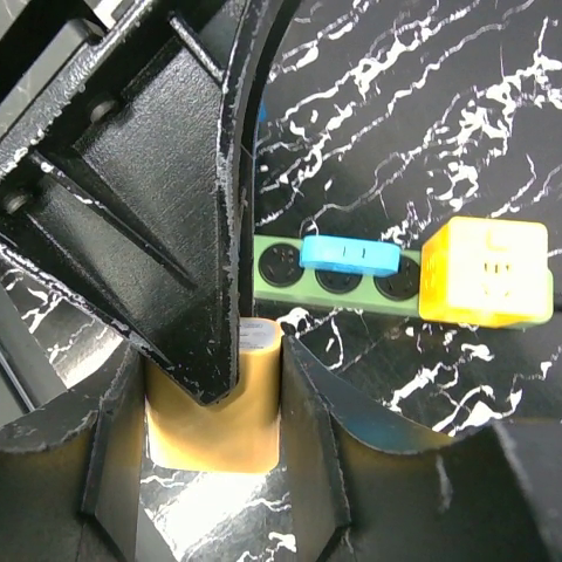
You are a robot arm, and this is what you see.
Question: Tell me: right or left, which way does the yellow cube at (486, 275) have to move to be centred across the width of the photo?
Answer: Left

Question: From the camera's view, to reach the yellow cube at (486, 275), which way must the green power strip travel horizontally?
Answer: Right

